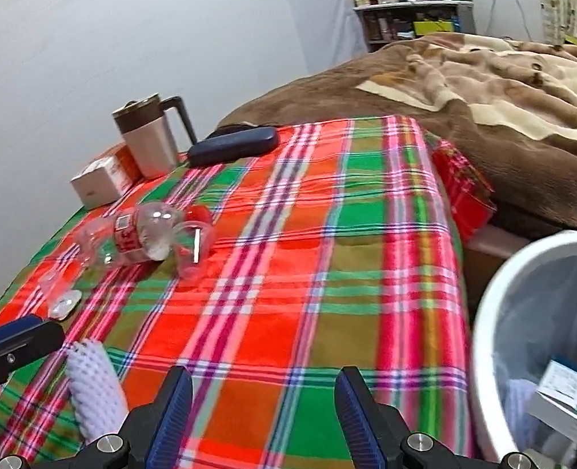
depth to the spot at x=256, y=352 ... 22.1 cm
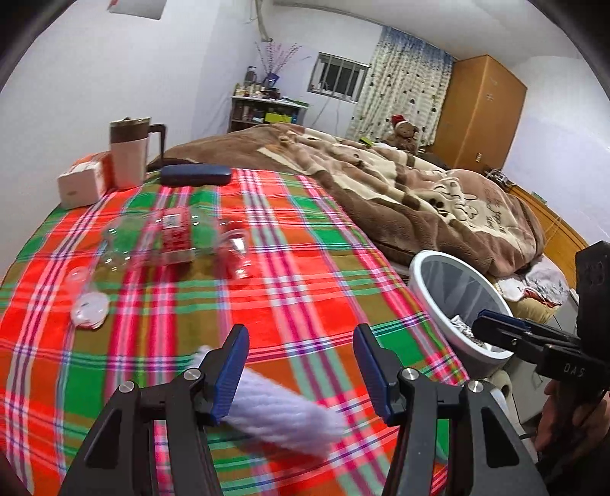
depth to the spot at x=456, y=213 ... 83.2 cm
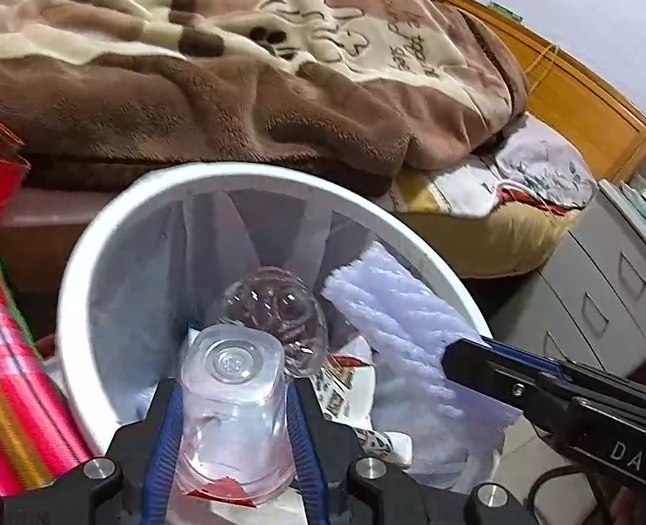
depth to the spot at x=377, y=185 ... 57.2 cm
